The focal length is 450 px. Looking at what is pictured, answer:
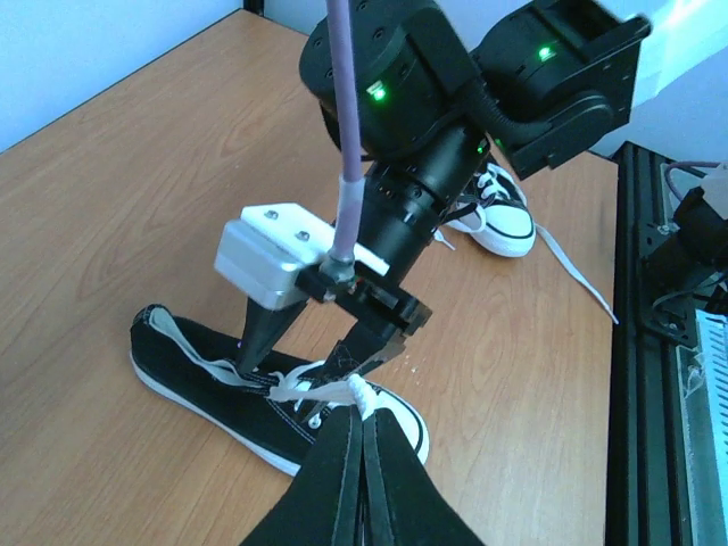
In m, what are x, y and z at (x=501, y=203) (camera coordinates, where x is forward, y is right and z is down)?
(0.536, 0.171, -0.087)

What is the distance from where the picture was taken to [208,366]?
34.5cm

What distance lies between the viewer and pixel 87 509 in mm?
311

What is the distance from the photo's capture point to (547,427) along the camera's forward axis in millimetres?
418

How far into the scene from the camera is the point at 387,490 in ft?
0.201

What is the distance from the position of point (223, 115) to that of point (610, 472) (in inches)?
23.98

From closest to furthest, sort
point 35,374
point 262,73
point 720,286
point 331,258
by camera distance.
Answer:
point 331,258 < point 35,374 < point 720,286 < point 262,73

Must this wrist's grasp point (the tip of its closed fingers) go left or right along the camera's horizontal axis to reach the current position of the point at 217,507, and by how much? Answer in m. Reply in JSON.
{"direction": "left", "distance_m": 0.106}

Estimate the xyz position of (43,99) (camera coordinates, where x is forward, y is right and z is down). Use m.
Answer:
(0.531, -0.382, -0.213)

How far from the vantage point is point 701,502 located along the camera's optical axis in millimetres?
402

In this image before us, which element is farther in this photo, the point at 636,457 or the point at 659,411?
the point at 659,411

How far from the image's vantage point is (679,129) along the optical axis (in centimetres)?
72.9

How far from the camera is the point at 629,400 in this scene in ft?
1.479

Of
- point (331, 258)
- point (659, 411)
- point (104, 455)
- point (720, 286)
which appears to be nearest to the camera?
point (331, 258)

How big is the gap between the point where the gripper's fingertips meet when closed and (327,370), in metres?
0.161

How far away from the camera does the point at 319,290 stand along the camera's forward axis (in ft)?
0.639

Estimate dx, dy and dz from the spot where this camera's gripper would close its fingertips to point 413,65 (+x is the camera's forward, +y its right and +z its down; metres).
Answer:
(0.106, 0.024, -0.130)

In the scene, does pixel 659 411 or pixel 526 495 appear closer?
pixel 526 495

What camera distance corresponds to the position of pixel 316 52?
0.211 metres

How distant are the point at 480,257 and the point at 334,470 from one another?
49.3 cm

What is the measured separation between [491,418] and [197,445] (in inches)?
10.19

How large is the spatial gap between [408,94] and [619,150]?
2.385ft

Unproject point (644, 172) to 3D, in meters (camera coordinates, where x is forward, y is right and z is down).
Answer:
(0.723, 0.467, -0.169)

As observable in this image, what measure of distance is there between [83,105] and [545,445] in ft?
2.163

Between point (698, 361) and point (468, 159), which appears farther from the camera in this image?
point (698, 361)

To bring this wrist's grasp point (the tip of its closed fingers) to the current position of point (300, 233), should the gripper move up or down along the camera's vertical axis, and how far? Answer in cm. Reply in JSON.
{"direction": "up", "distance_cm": 5.3}

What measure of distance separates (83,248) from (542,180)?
594 millimetres
